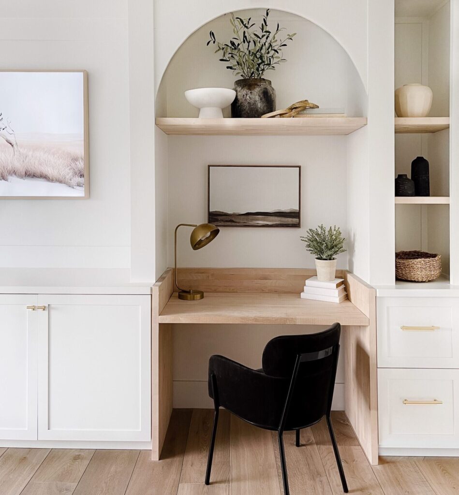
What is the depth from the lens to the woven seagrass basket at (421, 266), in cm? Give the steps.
Edges: (395, 266), (441, 266)
Actual size parallel to the image plane ≈ 24.5 cm
Size in pixels = 441 - 395 = 46 px
Focal length ≈ 490 px
Distance = focal length * actual size / size in pixels = 490 * 24.5 / 46 = 261.0 cm
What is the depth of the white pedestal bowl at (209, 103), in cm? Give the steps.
Edges: (184, 95), (235, 95)
Actual size parallel to the image plane ≈ 27.6 cm
Size in pixels = 235 - 184 = 51 px
Distance = focal length * actual size / size in pixels = 490 * 27.6 / 51 = 265.2 cm
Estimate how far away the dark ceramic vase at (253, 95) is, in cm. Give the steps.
Edges: (231, 105), (275, 105)
Actual size parallel to the image plane ≈ 25.0 cm
Size in pixels = 275 - 231 = 44 px
Distance = focal length * actual size / size in pixels = 490 * 25.0 / 44 = 278.4 cm
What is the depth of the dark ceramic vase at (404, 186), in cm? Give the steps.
Edges: (404, 174), (404, 196)
Actual size parallel to the image plane ≈ 12.2 cm
Size in pixels = 196 - 174 = 22 px
Distance = focal length * actual size / size in pixels = 490 * 12.2 / 22 = 271.7 cm
